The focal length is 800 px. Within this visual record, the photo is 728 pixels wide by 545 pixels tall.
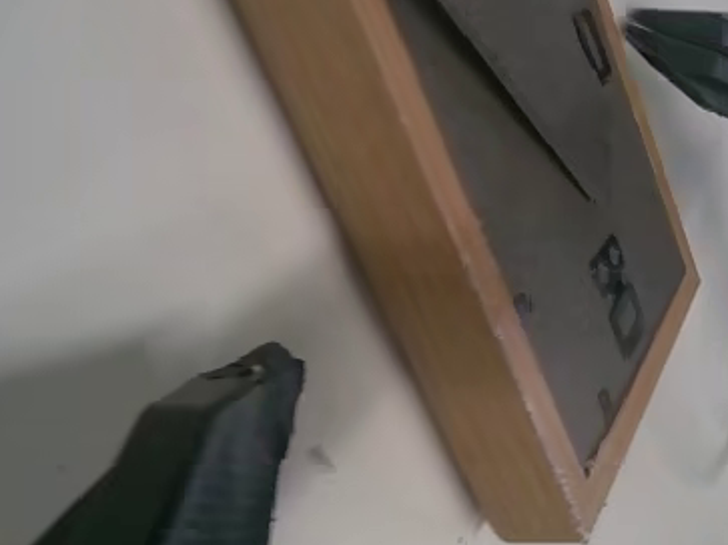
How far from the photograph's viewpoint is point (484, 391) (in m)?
0.14

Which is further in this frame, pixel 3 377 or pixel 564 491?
pixel 564 491

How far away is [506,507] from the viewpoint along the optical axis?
156 mm

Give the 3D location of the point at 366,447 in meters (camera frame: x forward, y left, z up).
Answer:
(0.142, -0.001, -0.031)

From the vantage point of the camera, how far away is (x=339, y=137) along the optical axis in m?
0.14

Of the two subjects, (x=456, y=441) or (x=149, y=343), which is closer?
(x=149, y=343)

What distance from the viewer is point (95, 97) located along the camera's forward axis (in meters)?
0.11

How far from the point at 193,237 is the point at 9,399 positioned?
3.5 centimetres

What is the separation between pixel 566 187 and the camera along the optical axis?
0.18m

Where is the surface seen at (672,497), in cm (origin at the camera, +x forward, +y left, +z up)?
(25.0, -10.3, -7.5)

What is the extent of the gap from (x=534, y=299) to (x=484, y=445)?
3.0cm

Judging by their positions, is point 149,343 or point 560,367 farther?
point 560,367

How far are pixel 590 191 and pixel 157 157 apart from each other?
10.8 cm

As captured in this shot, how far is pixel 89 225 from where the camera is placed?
0.359 feet

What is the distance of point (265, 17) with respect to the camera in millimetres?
131

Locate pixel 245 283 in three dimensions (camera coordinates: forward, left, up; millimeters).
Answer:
(127, 18, -2)

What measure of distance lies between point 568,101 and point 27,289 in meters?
0.13

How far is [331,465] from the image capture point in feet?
0.44

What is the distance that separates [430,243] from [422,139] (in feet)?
0.06

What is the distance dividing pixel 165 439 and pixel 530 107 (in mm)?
113

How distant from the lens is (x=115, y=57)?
0.383ft
